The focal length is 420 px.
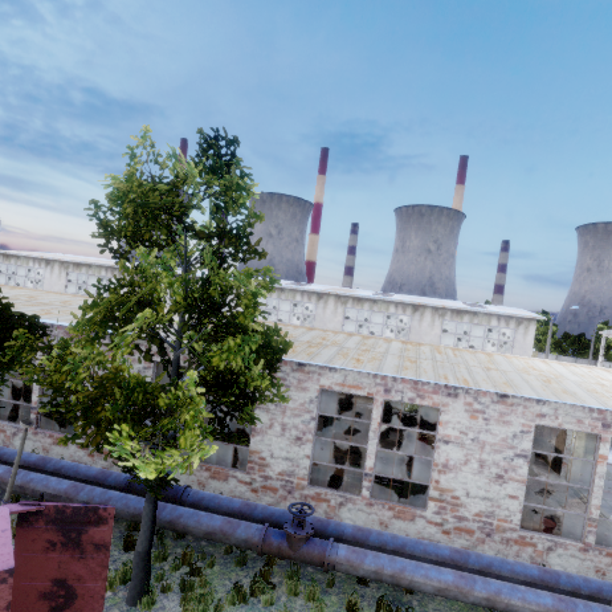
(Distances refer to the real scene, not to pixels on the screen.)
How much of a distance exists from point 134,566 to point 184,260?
21.4ft

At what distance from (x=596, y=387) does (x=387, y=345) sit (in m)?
7.27

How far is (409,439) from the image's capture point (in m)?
22.7

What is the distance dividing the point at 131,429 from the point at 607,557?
12.7 m

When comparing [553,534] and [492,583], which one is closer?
[492,583]

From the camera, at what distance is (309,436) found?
1305cm

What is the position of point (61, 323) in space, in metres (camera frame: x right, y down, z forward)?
(-8.39, 0.69, 15.20)

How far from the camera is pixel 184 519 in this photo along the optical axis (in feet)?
34.1

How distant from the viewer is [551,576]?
364 inches

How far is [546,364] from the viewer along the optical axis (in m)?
15.8

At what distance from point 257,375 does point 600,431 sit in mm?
9485

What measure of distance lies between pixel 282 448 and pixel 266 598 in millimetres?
4495

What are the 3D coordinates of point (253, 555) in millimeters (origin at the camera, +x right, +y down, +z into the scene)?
(-1357, 6668, 11061)

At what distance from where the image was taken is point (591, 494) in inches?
436

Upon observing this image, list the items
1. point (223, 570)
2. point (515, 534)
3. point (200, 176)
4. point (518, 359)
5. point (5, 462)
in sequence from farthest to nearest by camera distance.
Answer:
point (518, 359) → point (5, 462) → point (515, 534) → point (223, 570) → point (200, 176)

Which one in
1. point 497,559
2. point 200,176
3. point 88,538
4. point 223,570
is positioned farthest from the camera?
point 223,570

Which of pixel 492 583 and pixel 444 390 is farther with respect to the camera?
pixel 444 390

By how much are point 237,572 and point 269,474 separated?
130 inches

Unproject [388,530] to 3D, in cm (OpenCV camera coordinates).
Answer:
(253, 681, 1235)

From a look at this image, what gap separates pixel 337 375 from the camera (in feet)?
42.3

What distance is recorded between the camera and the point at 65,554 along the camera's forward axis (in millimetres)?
6892

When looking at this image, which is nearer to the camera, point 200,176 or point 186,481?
point 200,176

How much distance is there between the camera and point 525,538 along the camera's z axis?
11.4m
